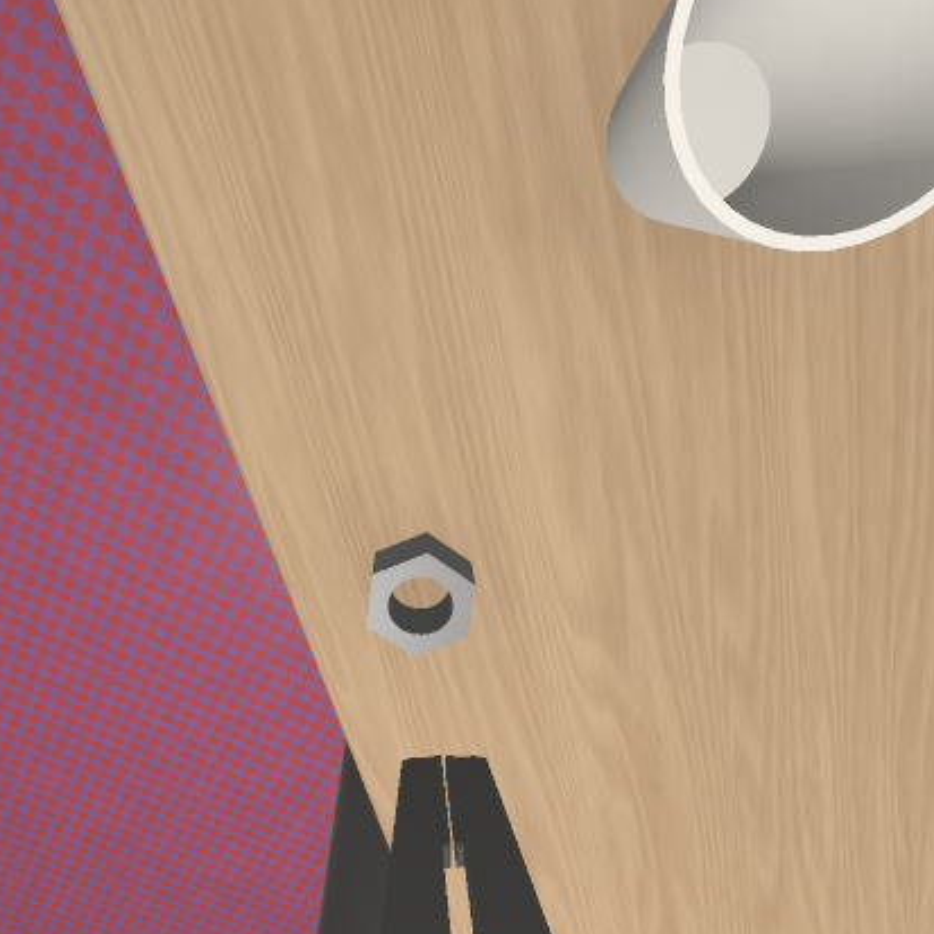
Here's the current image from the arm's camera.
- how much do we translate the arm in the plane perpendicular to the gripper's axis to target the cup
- Approximately 4.2 inches right and 5.7 inches up.
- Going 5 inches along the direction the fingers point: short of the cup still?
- no
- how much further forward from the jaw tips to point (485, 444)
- Something like 4.5 inches.
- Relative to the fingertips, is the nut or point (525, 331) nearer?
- Nearer: the nut
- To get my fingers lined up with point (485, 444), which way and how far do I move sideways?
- That's 0.9 inches right.
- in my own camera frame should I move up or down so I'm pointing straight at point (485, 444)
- Direction: up.
